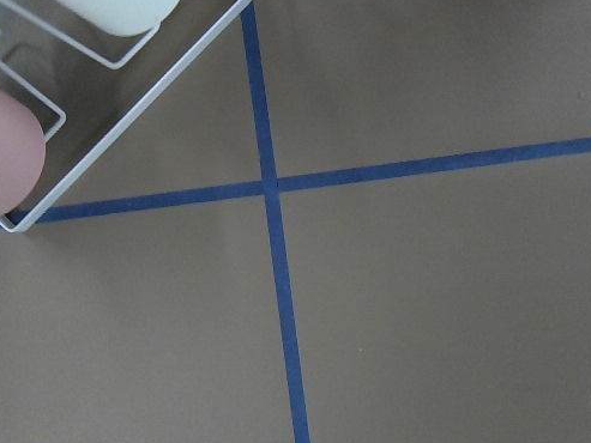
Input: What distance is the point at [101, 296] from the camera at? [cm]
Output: The depth is 36.6 cm.
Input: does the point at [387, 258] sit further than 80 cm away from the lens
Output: No.
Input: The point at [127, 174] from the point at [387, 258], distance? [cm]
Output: About 18.0 cm apart.
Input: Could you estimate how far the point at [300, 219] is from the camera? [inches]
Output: Estimated at 14.4 in.
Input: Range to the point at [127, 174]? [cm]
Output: It's roughly 36.8 cm from the lens.
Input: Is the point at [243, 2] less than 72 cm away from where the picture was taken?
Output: Yes.
